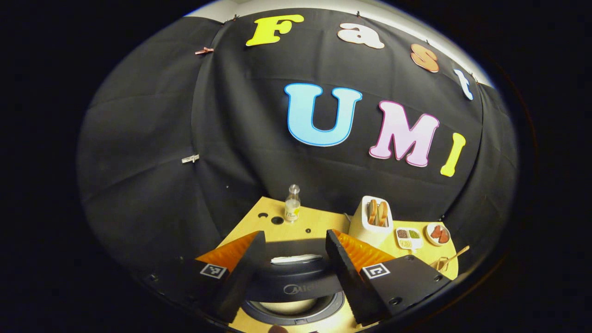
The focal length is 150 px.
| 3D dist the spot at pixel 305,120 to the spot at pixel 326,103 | 130mm |
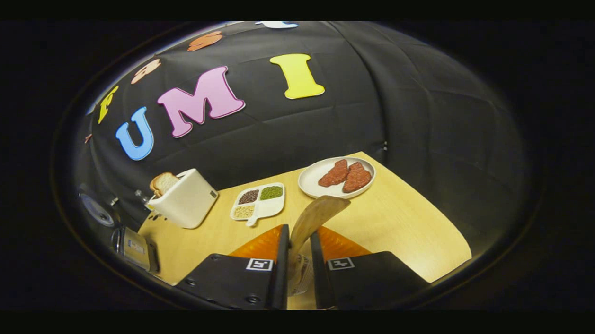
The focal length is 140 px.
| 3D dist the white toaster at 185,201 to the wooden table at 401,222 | 514mm |
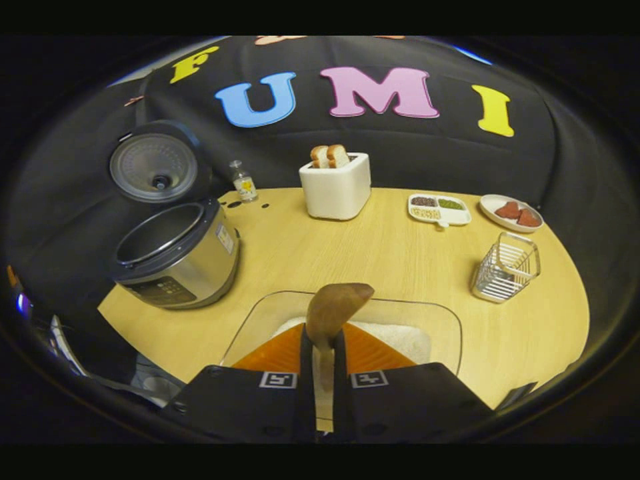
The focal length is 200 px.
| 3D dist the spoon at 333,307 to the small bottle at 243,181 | 617mm |
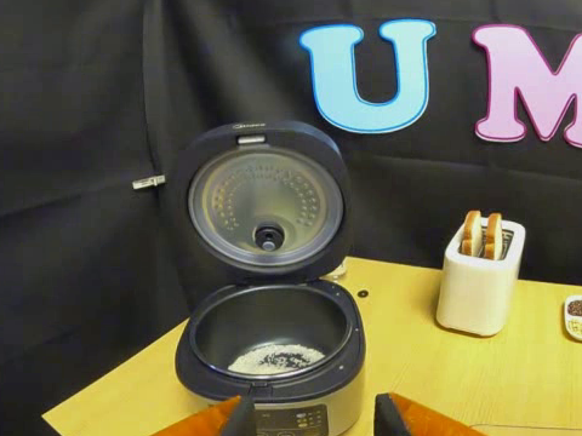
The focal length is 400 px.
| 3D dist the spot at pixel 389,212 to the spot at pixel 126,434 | 790mm |
